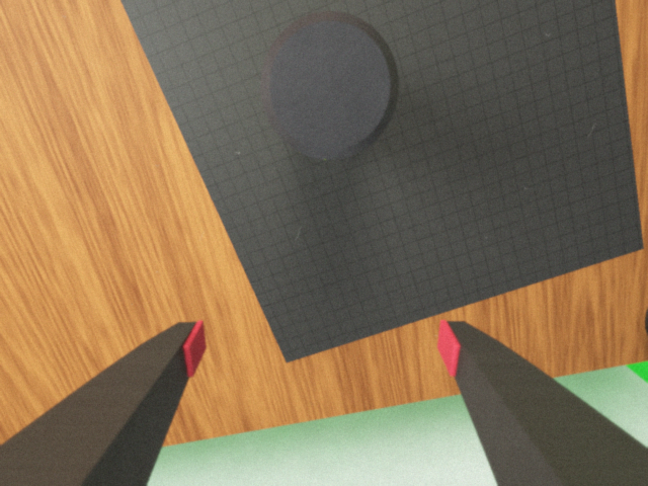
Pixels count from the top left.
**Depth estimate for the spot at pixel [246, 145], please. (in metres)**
0.280

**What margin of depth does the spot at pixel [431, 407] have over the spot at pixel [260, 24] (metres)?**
0.408

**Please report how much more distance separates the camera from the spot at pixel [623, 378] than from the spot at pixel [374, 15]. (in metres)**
0.383

